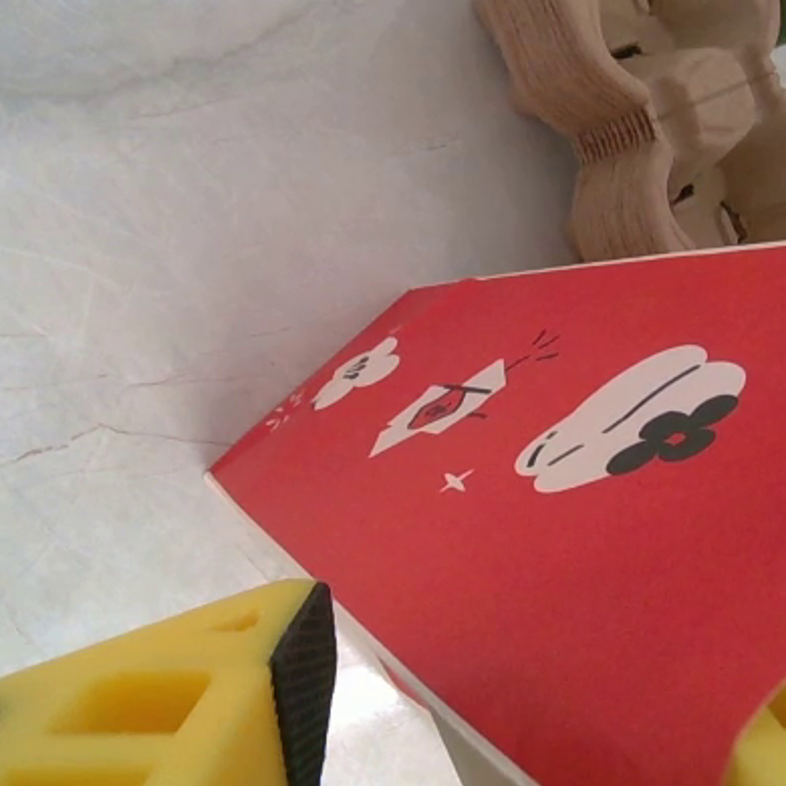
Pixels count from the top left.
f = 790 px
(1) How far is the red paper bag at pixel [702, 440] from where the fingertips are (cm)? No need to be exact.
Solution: approx. 4 centimetres
